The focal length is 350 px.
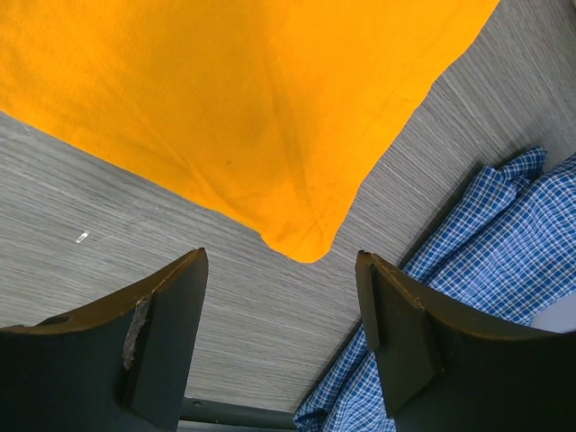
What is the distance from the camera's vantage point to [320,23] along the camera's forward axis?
17.7cm

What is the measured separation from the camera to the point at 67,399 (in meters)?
0.060

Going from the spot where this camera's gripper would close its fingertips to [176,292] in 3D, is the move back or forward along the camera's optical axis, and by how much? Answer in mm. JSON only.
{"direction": "back", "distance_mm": 42}

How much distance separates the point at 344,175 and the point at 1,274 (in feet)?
0.637

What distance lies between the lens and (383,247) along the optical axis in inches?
10.60

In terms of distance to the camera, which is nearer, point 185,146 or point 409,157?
point 185,146

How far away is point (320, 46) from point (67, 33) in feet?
0.378

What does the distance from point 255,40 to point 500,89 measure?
0.179 meters

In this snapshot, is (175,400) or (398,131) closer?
(175,400)

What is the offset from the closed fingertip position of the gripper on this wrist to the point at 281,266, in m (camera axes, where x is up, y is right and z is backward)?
(-0.017, -0.003, -0.091)

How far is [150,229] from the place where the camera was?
0.639 feet

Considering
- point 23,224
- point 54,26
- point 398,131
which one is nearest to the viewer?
point 54,26

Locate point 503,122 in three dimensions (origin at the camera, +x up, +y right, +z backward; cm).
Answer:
(6.9, 15.8, -25.8)

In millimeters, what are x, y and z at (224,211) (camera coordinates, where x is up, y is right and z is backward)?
(2, -38, -205)

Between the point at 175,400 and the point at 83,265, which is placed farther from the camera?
the point at 83,265

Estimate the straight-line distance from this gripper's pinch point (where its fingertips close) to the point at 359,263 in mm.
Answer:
35

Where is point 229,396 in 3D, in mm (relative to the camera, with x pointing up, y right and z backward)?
(-145, -48, -280)

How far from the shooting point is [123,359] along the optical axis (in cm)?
7.4

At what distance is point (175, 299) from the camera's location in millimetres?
106

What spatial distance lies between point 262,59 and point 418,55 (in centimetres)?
9.6

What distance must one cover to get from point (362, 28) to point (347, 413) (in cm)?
28.3

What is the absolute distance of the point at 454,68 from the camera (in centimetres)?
22.1

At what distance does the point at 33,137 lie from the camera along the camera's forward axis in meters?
0.156

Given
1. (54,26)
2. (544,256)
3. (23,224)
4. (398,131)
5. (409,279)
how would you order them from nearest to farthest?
(409,279) < (54,26) < (23,224) < (398,131) < (544,256)

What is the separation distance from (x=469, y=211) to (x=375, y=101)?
0.369 ft

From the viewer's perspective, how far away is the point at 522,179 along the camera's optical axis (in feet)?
0.848

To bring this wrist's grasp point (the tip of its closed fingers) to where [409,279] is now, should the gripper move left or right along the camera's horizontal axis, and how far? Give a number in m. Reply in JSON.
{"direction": "right", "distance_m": 0.039}
